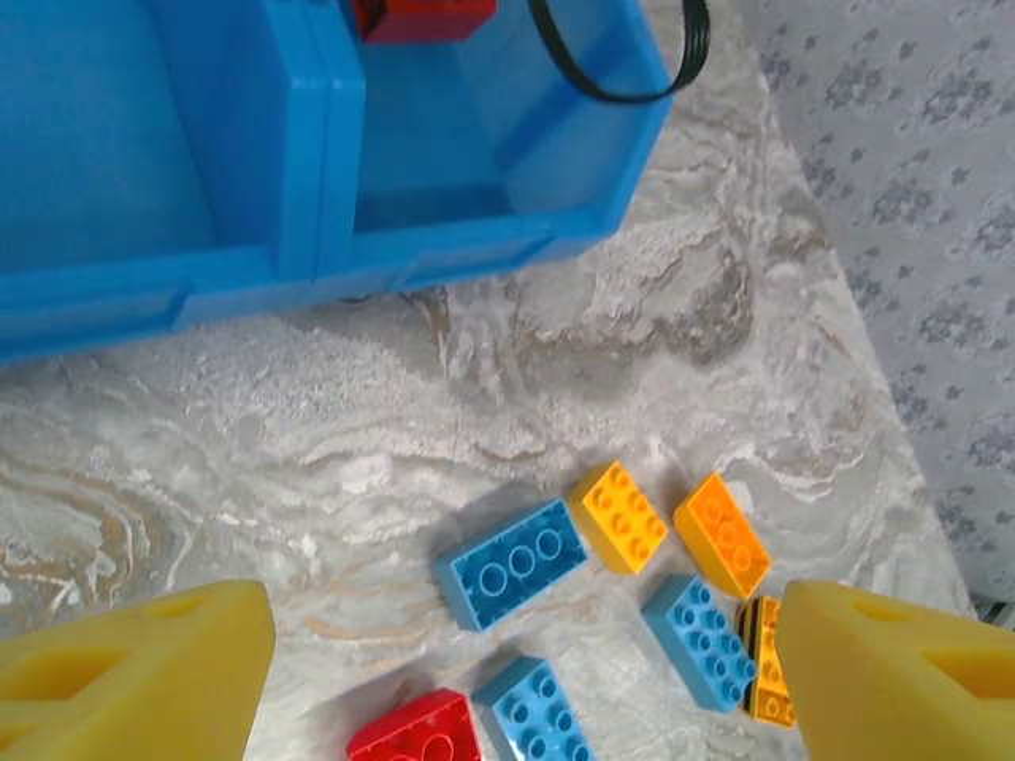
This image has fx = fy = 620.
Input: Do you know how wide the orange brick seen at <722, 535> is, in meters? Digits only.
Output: 0.037
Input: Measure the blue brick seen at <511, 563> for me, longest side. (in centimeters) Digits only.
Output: 6.6
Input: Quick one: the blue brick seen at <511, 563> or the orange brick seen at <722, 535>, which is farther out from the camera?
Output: orange brick
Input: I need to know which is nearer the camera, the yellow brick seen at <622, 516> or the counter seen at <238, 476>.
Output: counter
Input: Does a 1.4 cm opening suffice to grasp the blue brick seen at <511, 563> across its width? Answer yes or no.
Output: no
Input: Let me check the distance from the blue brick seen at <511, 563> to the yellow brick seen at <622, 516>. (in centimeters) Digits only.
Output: 6.7
